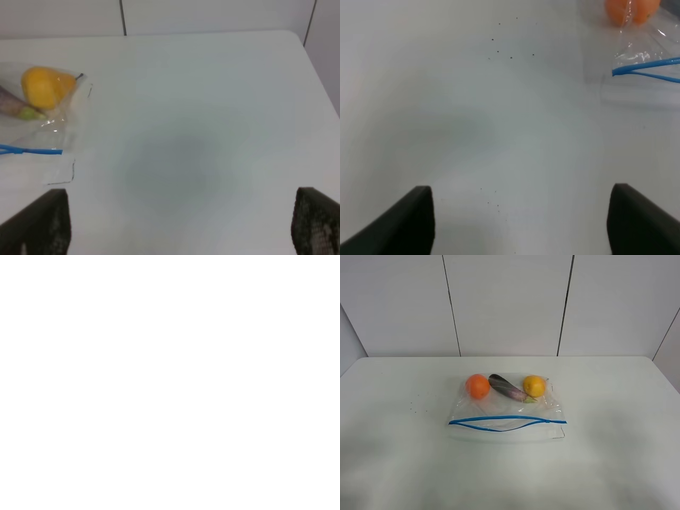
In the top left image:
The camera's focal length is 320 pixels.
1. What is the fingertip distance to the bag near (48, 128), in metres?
The fingertips are 0.434m from the bag near (48, 128).
